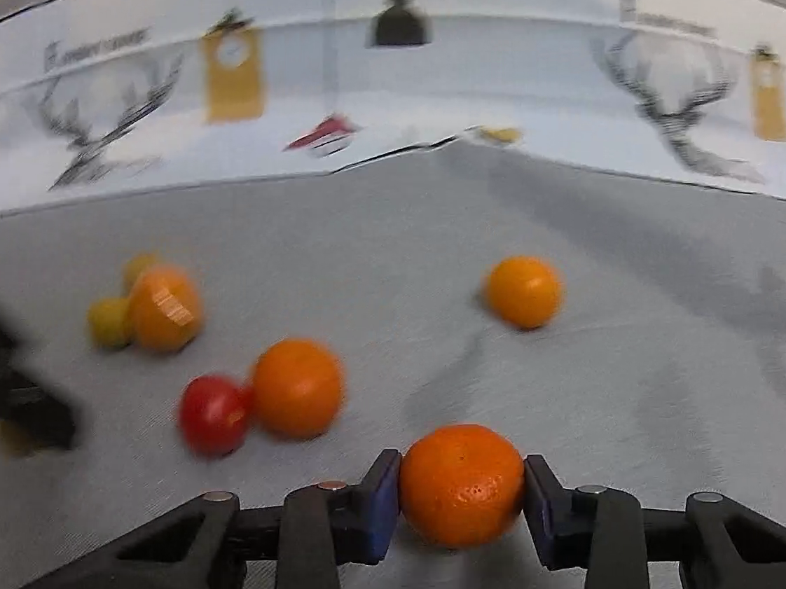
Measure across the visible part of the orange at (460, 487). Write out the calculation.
Actual span ≈ 3.1 cm
Edge pixels: (460, 424), (460, 547)
Span in the image = 547 - 424 = 123 px
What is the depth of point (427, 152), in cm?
37.9
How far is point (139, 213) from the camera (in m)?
0.316
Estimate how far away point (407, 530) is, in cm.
15.7
